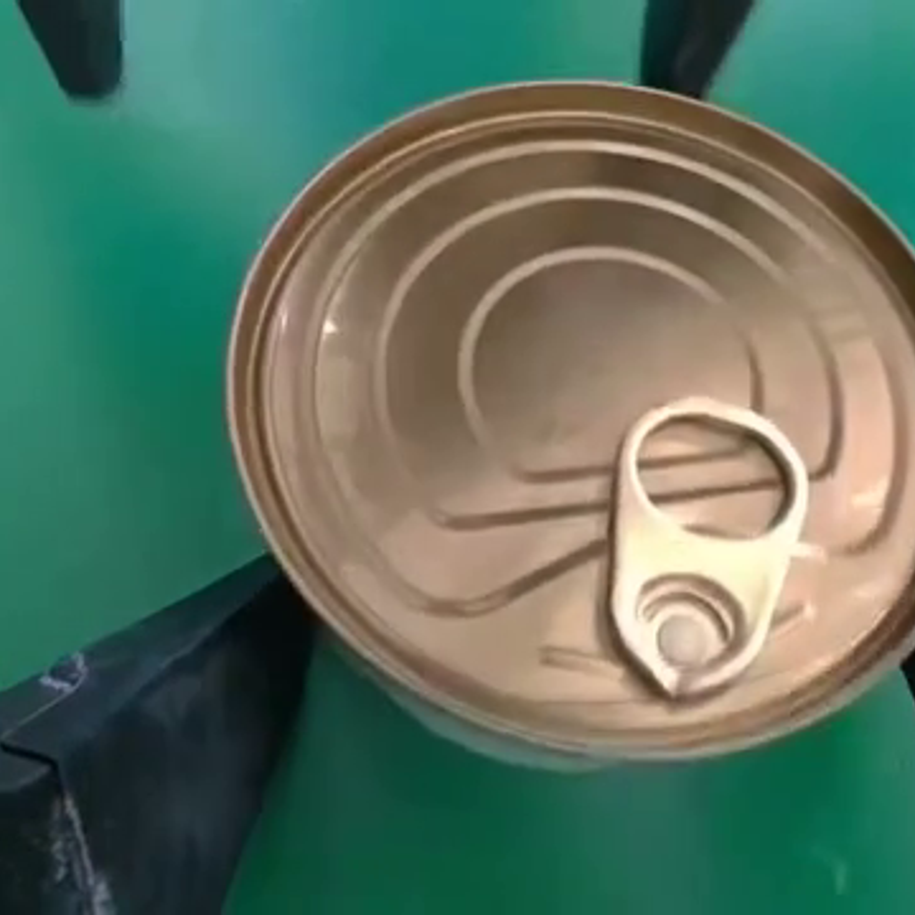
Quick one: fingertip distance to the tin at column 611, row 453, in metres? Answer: Estimated at 0.030 metres.
